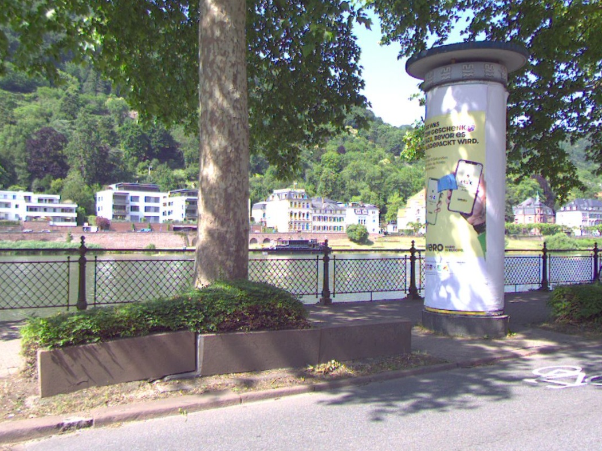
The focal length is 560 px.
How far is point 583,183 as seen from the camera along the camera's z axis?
19.6 metres

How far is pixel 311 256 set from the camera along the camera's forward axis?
1176 centimetres

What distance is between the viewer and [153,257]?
964 centimetres

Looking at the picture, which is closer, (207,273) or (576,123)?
(207,273)

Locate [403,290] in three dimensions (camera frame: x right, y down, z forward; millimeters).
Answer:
(2348, 1449, 13306)

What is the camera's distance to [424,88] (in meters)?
9.37

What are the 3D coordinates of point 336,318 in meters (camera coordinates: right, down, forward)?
(0.58, 1.49, 9.46)

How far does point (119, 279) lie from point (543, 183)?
15109mm

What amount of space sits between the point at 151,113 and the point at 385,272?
715 cm

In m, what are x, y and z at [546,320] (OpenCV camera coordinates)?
(4.14, 1.55, 9.97)

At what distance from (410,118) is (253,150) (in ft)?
23.6

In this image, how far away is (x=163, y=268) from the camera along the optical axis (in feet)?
32.3

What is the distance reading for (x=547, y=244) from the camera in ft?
53.4

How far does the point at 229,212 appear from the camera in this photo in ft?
22.2

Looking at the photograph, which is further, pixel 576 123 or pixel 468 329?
pixel 576 123

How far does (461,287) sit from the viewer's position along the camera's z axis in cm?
883

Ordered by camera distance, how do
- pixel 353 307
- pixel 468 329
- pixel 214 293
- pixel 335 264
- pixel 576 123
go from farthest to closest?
pixel 576 123 > pixel 335 264 > pixel 353 307 > pixel 468 329 > pixel 214 293

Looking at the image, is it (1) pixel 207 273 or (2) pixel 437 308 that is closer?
(1) pixel 207 273

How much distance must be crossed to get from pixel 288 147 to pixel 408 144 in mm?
6336

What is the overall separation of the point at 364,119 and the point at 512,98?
7.16 m

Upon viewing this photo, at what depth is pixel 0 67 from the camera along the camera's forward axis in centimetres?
965

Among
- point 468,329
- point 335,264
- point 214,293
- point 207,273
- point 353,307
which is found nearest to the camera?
point 214,293

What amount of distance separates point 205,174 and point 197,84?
41.6 inches
